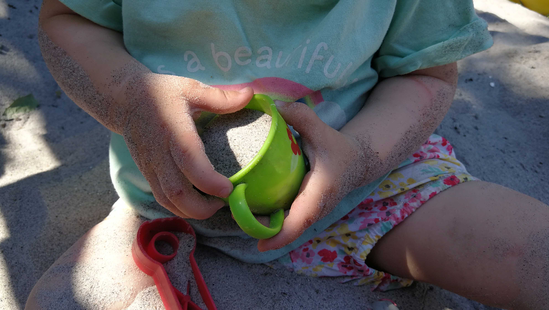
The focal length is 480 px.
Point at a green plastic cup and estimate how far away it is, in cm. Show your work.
Location: (267, 176)
Opposite edges: (255, 237), (272, 100)
Span in pixels = sqrt((272 - 255)^2 + (237 - 100)^2) = 138 px
True span: about 6.9 cm
Distance = focal length * true span / span in pixels = 480 * 6.9 / 138 = 24.0 cm
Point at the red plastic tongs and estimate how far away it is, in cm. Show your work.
Location: (158, 259)
Opposite edges: (148, 220), (192, 309)
Span in pixels = sqrt((192 - 148)^2 + (309 - 220)^2) = 99 px
True span: about 6.0 cm
Distance = focal length * true span / span in pixels = 480 * 6.0 / 99 = 29.1 cm
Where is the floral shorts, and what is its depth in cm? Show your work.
Location: (379, 218)
Opposite edges: (313, 276), (453, 151)
Span in pixels = sqrt((453 - 313)^2 + (276 - 151)^2) = 188 px
True span: about 12.3 cm
Distance = focal length * true span / span in pixels = 480 * 12.3 / 188 = 31.4 cm
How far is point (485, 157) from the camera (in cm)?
42.8
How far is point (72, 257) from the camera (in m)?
0.297
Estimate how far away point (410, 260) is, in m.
0.298
